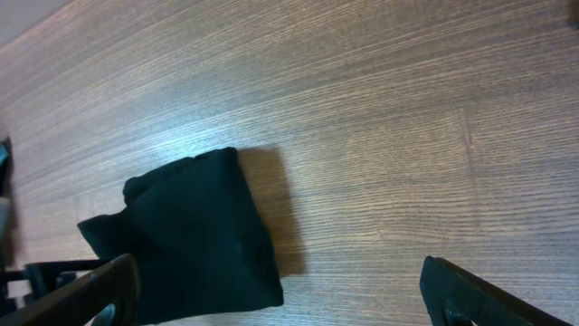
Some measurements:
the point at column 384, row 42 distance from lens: 0.253 m
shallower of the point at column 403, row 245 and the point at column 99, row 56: the point at column 403, row 245
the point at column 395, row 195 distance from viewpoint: 0.247 m
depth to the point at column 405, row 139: 0.245 m
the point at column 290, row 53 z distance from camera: 0.286 m
